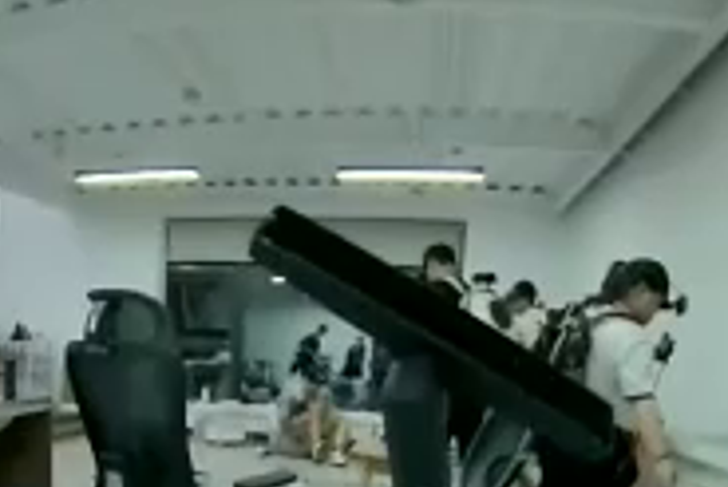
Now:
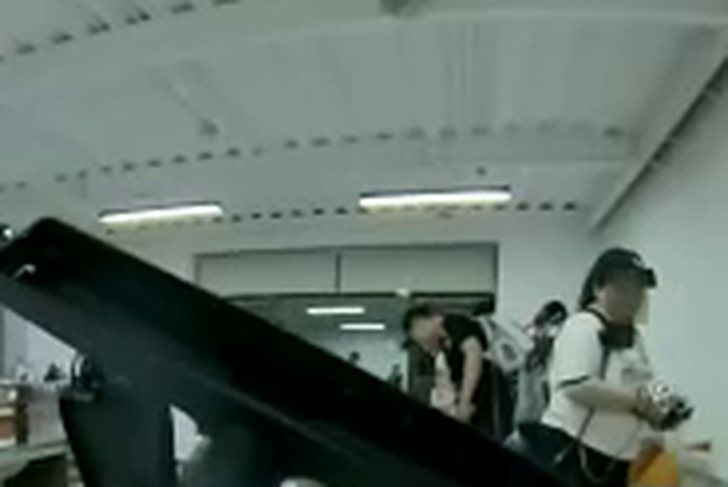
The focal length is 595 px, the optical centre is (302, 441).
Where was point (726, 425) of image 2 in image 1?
[679, 403]
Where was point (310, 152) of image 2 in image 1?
[290, 123]
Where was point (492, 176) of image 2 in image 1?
[467, 156]
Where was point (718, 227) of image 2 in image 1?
[680, 217]
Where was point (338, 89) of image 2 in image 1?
[324, 63]
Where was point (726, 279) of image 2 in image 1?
[685, 269]
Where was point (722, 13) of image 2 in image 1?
[700, 20]
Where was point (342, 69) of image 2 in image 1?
[330, 45]
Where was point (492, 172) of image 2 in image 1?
[467, 152]
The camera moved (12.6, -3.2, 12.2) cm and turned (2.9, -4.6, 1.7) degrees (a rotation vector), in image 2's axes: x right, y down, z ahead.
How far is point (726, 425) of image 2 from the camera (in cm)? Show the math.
Match in image 1: (679, 403)
Lens distortion: too large to triangulate
Depth by eye ≈ 269.0 cm
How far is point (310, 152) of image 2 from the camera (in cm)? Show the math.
Match in image 1: (290, 123)
Lens distortion: too large to triangulate
Depth by eye ≈ 446.6 cm
